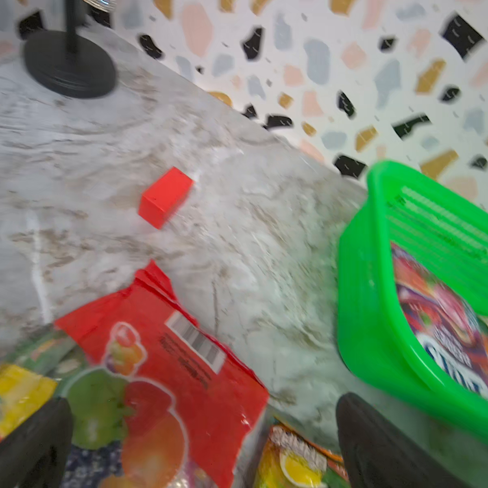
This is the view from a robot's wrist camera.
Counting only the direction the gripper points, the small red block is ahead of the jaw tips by 20 cm.
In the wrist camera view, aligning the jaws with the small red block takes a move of 4 cm to the left and 2 cm up.
